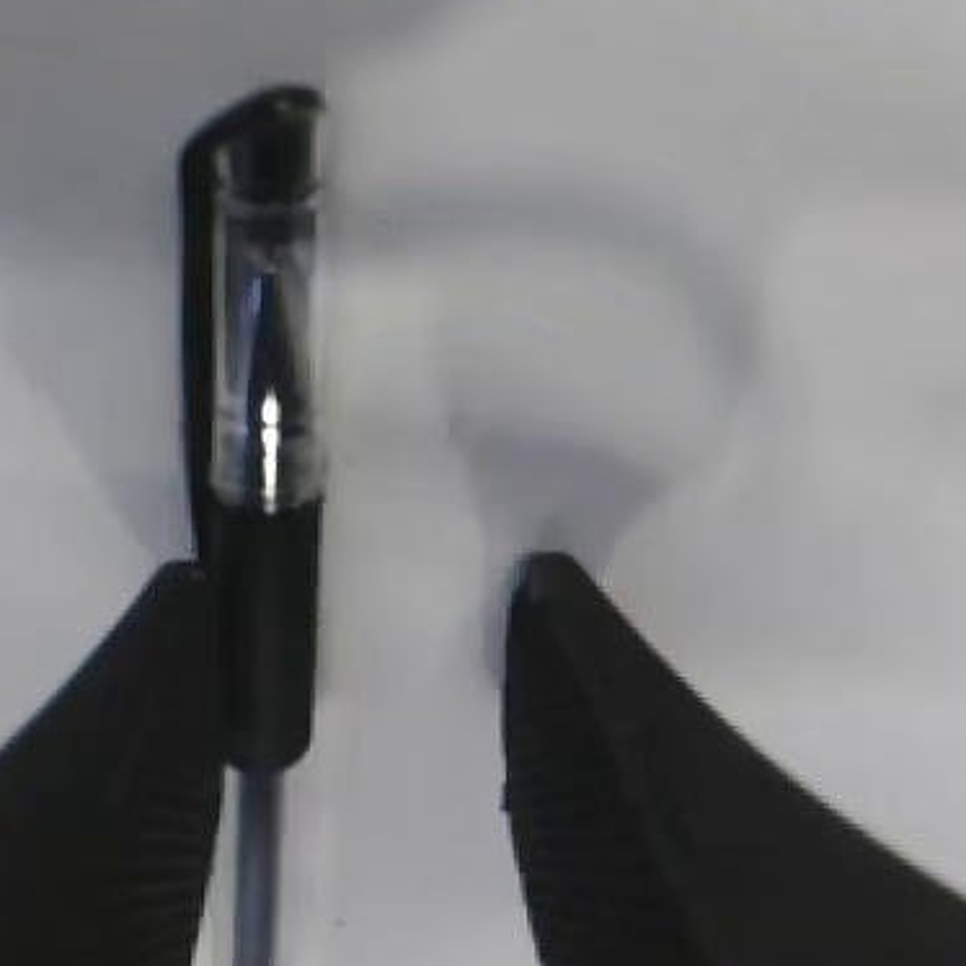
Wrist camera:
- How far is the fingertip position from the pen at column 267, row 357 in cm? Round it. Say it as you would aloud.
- Three centimetres
